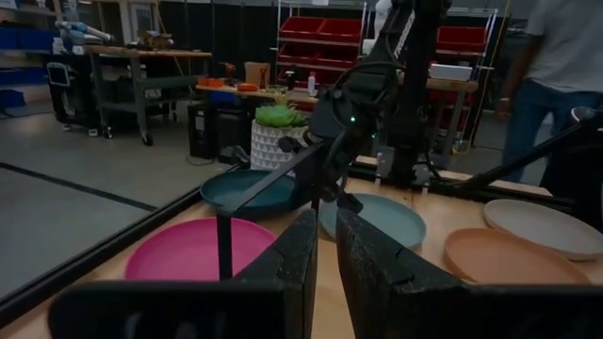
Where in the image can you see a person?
(565, 56)

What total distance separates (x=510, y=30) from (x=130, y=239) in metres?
4.169

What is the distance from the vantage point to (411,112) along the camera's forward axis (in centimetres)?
65.1

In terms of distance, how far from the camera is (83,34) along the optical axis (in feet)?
10.826

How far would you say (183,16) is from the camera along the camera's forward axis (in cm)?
392.0

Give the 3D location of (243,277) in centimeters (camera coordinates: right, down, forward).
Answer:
(-1.2, 2.1, 6.2)

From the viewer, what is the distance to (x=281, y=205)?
536mm

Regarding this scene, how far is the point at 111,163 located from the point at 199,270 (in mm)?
2958

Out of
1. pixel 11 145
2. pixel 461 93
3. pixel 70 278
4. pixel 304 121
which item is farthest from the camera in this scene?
pixel 11 145

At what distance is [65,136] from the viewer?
3413mm

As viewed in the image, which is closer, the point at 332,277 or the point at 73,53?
the point at 332,277

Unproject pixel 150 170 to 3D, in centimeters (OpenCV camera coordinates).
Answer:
(-139.3, -1.5, 275.6)

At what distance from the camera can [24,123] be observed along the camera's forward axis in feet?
12.201

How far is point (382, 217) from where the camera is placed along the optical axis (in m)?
0.592

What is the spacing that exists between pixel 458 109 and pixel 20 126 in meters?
4.731

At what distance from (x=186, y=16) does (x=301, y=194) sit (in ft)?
13.949

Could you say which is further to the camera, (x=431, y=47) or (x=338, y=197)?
(x=431, y=47)

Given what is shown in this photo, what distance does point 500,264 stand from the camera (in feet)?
1.565
